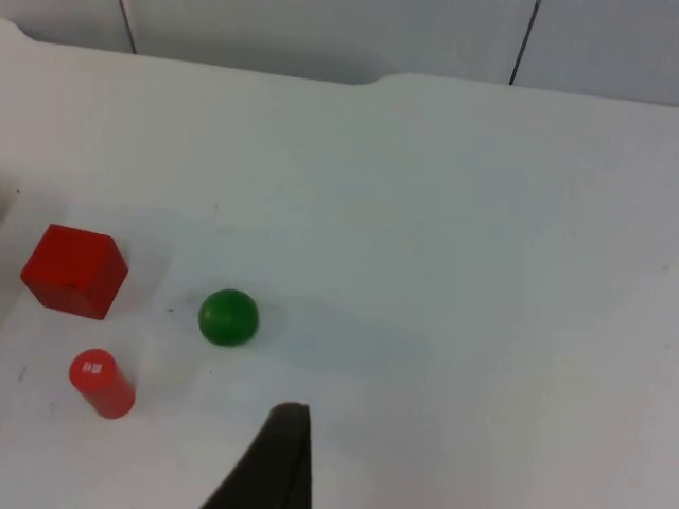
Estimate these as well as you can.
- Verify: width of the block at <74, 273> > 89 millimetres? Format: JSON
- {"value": false}
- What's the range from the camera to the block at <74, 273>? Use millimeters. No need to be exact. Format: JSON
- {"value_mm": 462}
